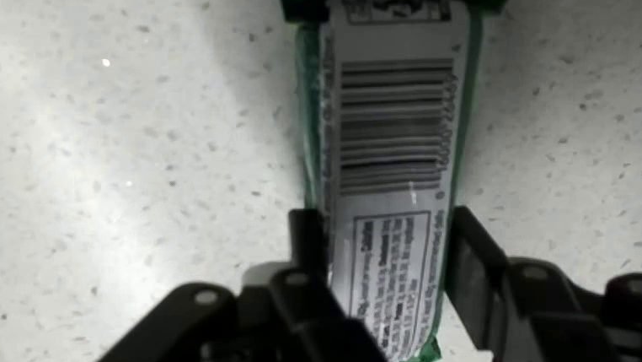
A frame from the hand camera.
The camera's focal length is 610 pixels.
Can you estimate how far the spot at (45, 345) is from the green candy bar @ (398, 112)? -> 14.0 cm
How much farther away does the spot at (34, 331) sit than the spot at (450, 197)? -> 3.9 cm
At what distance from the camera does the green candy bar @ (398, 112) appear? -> 14.2 cm
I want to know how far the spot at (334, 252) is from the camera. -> 15.3 cm
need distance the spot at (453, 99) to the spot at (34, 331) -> 14.9 cm
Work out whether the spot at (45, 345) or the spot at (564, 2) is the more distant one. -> the spot at (45, 345)
